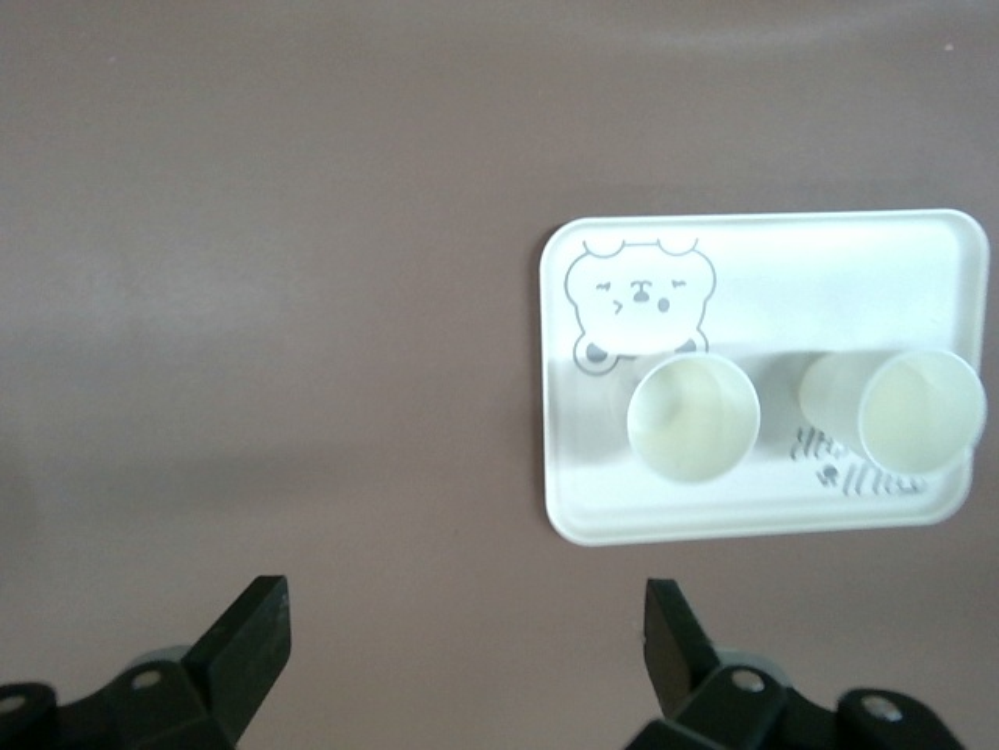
In the approach direction, what's the distance between the fingertips and the tray near x=781, y=266? No need to be exact.
26 cm
Where do I need to move, side to side and up and down, to be pointing at the tray near x=781, y=266? No need to be exact.
20 cm to the right and 12 cm up
